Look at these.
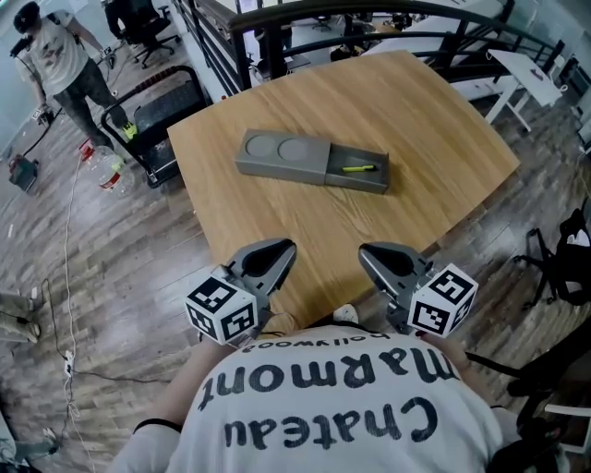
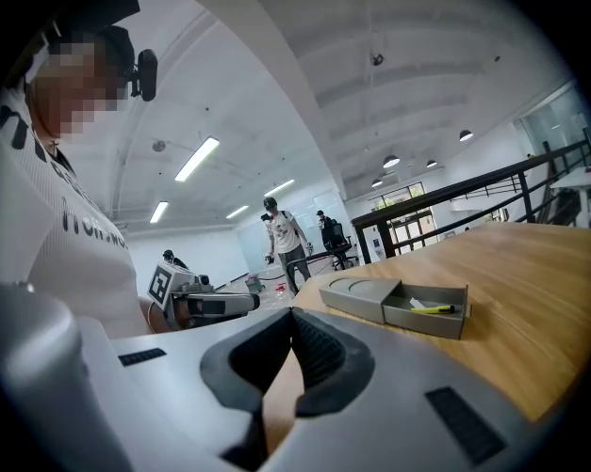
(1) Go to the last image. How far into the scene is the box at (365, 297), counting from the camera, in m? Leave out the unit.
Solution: 0.32
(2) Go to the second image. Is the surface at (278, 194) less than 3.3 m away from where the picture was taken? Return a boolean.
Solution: false
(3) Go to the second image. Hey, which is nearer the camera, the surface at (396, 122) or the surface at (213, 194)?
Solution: surface at (396, 122)
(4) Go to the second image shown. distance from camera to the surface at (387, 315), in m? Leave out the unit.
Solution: 0.27
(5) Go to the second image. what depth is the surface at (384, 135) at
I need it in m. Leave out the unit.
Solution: 3.67
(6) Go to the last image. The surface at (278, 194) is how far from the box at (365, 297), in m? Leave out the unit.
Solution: 6.04
